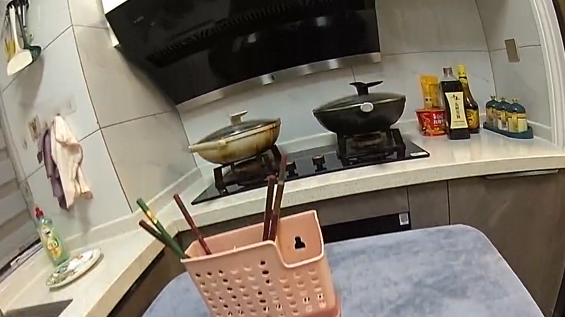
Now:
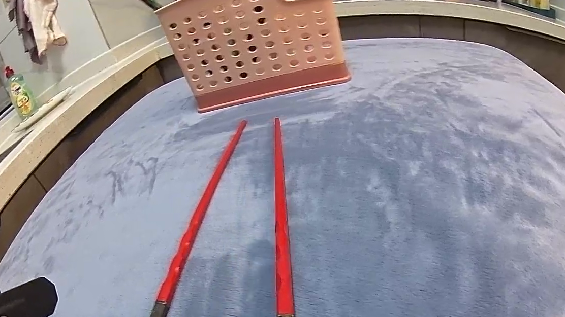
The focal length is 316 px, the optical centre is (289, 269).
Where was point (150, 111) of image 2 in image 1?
[179, 316]
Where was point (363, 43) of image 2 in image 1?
[353, 249]
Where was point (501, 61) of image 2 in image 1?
[471, 256]
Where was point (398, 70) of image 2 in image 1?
[378, 301]
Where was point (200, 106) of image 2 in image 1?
out of view
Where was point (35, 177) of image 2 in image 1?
out of view
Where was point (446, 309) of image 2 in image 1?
out of view
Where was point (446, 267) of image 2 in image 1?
out of view
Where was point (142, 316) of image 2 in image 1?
out of view
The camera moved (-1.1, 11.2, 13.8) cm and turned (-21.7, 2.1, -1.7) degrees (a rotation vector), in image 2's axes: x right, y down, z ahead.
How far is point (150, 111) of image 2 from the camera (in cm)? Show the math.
Same point in image 1: (179, 316)
Lens distortion: too large to triangulate
Depth by eye ≈ 40.5 cm
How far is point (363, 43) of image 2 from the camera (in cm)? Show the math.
Same point in image 1: (353, 249)
Lens distortion: too large to triangulate
Depth by eye ≈ 39.6 cm
